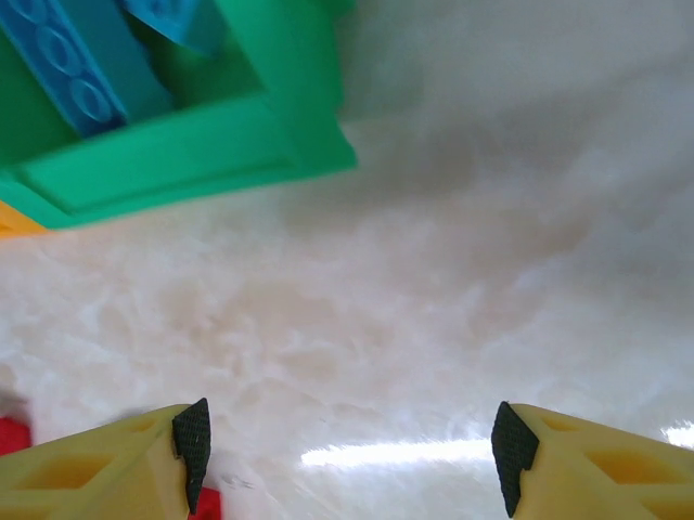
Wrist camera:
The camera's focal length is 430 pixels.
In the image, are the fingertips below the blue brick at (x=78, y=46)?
yes
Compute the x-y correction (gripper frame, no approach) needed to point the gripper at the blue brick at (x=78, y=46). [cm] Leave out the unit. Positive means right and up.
[-8.4, 7.7]
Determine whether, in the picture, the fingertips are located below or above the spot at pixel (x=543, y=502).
above
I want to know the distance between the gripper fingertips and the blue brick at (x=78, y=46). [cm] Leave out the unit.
13.9
